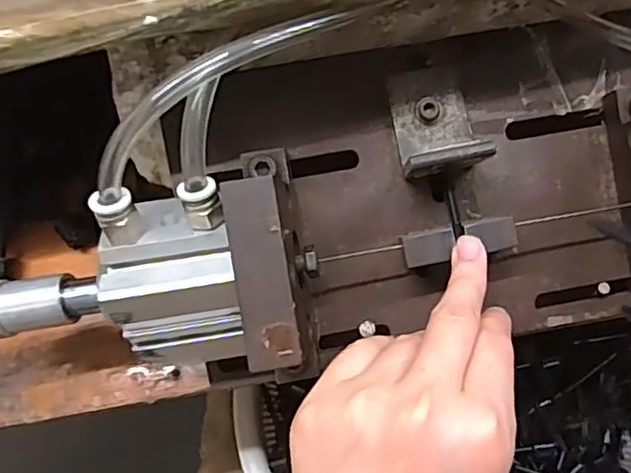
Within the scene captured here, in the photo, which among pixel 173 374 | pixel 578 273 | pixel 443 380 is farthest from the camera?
pixel 173 374

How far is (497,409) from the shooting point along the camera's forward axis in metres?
0.18

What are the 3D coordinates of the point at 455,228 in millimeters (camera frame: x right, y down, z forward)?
(62, -3, 261)

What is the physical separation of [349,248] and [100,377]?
0.14 meters

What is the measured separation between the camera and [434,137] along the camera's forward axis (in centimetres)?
28.5

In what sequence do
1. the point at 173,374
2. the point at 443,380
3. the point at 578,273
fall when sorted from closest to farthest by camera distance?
the point at 443,380, the point at 578,273, the point at 173,374

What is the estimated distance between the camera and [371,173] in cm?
29.4

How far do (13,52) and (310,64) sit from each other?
124mm

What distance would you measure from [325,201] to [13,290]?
0.14 m

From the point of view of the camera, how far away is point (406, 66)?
290mm

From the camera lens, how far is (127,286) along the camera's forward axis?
238 mm

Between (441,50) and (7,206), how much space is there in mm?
238

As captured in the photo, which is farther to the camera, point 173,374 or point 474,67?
point 173,374

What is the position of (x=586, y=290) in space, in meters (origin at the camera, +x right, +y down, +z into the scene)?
(0.134, 0.026, 0.285)

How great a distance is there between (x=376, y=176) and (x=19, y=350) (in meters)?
0.20

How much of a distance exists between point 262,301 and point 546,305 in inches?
5.69

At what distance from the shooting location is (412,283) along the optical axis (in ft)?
0.96

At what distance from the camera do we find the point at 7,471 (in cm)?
106.9

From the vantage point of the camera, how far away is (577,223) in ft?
0.93

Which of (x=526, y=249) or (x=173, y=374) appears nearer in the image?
(x=526, y=249)

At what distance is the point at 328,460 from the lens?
0.630ft

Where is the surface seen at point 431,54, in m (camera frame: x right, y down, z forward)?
(0.057, -0.087, 0.290)
